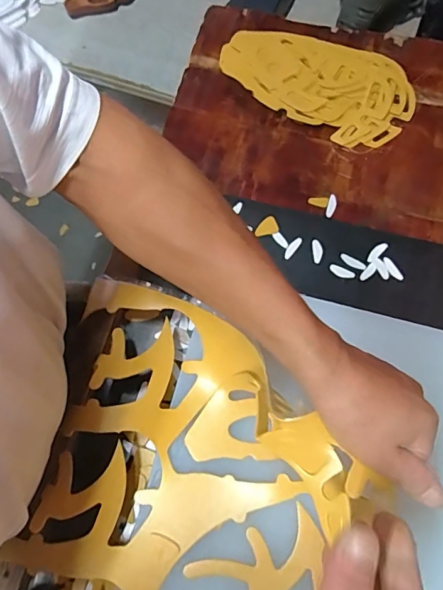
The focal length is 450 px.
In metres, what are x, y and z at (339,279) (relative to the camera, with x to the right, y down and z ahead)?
(0.143, -0.019, 0.549)

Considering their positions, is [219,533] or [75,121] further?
[219,533]

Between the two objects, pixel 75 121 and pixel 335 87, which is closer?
pixel 75 121

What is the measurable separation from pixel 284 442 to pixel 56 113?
29.5cm

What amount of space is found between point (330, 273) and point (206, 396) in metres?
0.214

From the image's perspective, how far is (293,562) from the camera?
17.55 inches

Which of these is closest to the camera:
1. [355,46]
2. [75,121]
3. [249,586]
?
[75,121]

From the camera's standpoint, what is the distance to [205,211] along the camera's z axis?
0.309 m

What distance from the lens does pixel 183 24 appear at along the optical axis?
831 millimetres

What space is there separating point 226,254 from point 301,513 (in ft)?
0.950

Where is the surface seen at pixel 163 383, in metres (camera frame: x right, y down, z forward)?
(-0.062, 0.095, 0.487)

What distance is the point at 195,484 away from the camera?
0.467 m

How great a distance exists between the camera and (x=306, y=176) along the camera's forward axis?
1.932 ft

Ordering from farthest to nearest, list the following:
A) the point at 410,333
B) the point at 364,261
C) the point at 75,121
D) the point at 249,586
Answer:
the point at 364,261
the point at 410,333
the point at 249,586
the point at 75,121

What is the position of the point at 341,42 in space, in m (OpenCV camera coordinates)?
(0.174, -0.368, 0.637)

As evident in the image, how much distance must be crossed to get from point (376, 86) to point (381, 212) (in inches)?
6.97

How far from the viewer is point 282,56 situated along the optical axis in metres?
0.612

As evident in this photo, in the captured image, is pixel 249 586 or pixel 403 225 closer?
pixel 249 586

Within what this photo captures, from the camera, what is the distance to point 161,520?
1.499 ft

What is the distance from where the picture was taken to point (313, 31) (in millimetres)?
647

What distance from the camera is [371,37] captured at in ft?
2.134

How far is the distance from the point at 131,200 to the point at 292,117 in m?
0.385

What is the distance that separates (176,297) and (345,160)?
299 millimetres
